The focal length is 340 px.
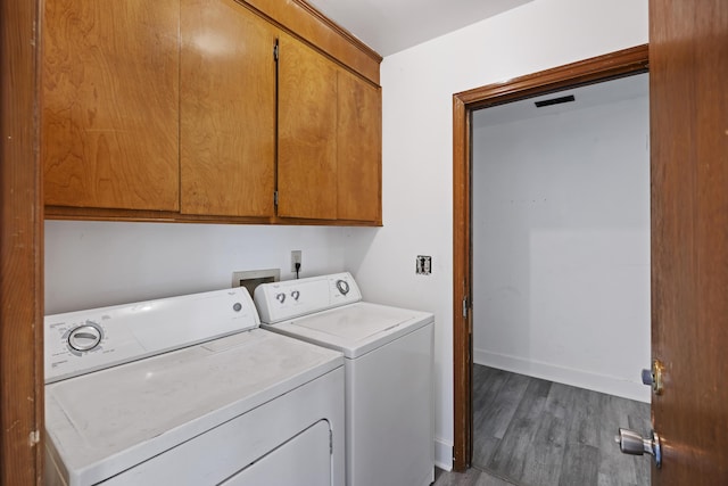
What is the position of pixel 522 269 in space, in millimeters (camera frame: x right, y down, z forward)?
(1477, 244, 3131)

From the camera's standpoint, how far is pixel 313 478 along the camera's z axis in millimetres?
1071

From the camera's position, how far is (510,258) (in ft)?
10.5

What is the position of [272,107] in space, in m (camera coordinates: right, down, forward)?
(-0.41, -0.60, 1.49)

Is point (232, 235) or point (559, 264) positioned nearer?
point (232, 235)

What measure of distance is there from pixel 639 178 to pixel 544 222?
738 millimetres

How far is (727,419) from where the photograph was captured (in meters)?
0.37

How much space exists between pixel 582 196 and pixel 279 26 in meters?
2.66

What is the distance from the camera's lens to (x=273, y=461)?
95 centimetres

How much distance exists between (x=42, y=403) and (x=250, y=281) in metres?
1.49

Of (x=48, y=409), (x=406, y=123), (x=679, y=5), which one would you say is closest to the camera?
(x=679, y=5)

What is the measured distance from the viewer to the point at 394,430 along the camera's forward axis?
145cm

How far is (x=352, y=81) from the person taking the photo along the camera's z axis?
1.94 m

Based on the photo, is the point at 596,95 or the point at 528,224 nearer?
the point at 596,95

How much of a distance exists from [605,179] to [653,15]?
2.48 metres

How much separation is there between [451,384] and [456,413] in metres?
0.16

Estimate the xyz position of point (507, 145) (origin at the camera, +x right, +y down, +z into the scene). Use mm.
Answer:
(1365, -928, 3189)

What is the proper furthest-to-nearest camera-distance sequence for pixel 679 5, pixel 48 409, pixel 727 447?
pixel 48 409 > pixel 679 5 > pixel 727 447

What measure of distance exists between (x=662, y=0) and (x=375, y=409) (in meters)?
1.41

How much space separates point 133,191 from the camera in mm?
1079

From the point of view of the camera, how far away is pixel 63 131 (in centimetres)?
93

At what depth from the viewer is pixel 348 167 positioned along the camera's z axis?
194 centimetres

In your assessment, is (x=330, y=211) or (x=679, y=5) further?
(x=330, y=211)
